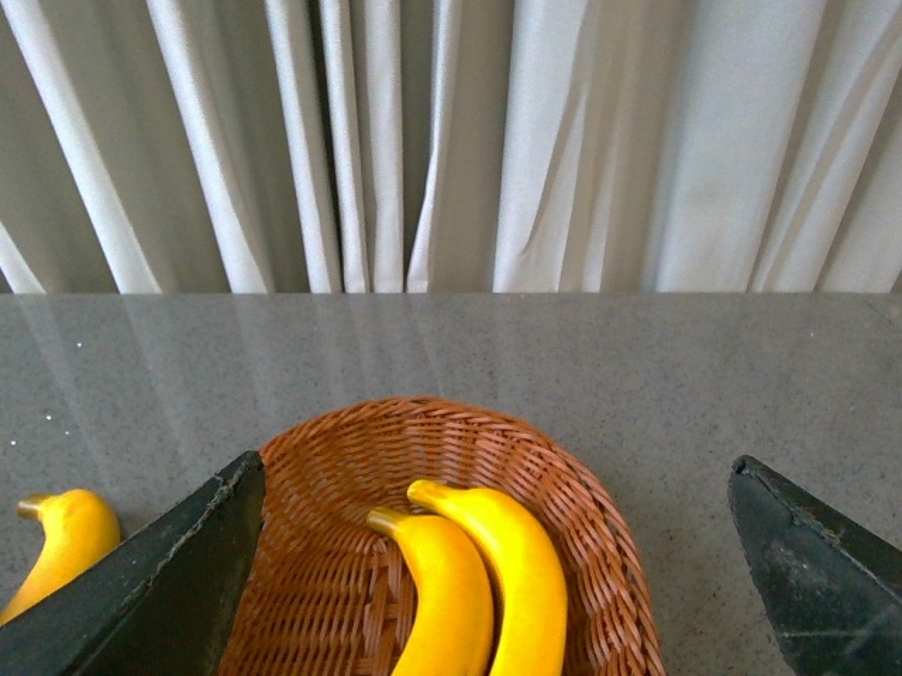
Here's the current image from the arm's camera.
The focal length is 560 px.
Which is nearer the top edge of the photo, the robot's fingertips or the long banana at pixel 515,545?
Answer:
The robot's fingertips.
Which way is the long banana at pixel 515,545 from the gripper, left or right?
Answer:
Right.
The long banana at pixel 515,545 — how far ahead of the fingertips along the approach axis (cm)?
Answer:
12.4 cm.
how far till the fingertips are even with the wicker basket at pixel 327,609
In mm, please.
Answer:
120 mm.
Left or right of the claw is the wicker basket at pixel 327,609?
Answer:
Left.
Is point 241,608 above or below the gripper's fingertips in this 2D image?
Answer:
Below.
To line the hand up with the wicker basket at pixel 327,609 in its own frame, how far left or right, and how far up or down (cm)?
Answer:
Left: 7.8 cm, down: 21.5 cm.
